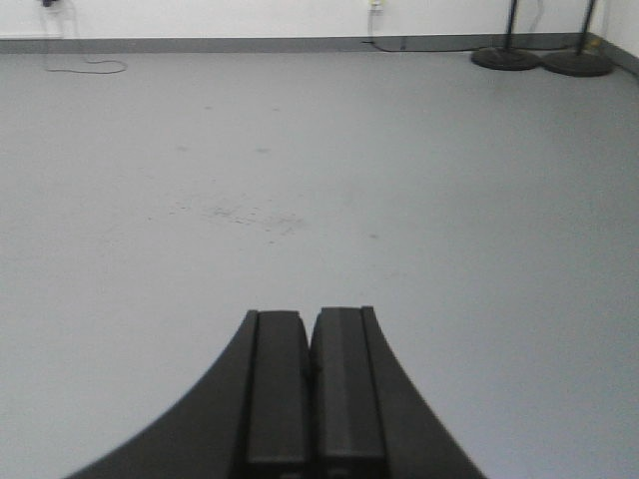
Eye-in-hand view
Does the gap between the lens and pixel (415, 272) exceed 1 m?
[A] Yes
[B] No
A
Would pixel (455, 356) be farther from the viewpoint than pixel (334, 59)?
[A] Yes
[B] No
B
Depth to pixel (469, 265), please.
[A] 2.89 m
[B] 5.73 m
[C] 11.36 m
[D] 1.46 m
D
